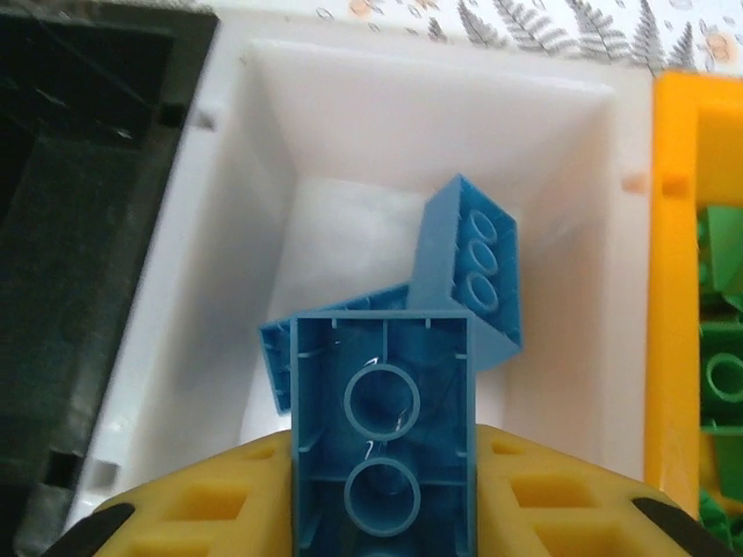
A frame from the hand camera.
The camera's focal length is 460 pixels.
Input: Which lies at a greater distance from the gripper's fingertips, the white container seen at x=348, y=116 or the blue lego seen at x=383, y=418? Answer in JSON.
Output: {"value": "white container"}
Input: Does the blue lego seen at x=383, y=418 need to move down or up in the image so that it reaches the orange-yellow container seen at x=673, y=232? Answer in JSON.
Output: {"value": "up"}
Input: If you had to move the orange-yellow container seen at x=673, y=232 by hand to line it up with the gripper, which sideways direction in the image would you move it? Answer in JSON.
Output: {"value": "left"}
